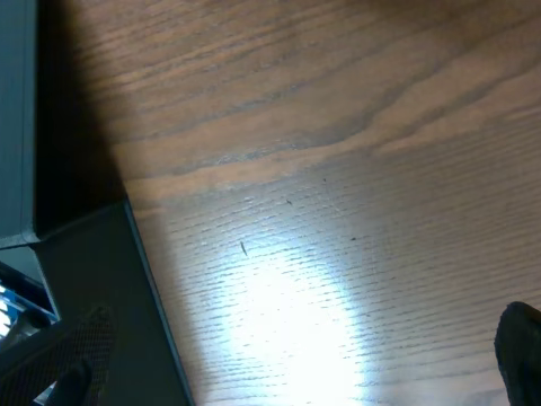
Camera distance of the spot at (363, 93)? About 21 centimetres from the camera.
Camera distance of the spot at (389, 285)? About 24 centimetres from the camera.
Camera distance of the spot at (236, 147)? About 23 centimetres from the camera.
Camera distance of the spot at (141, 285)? About 25 centimetres from the camera.
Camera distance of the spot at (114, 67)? About 23 centimetres from the camera.
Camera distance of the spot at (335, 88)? About 21 centimetres from the camera.
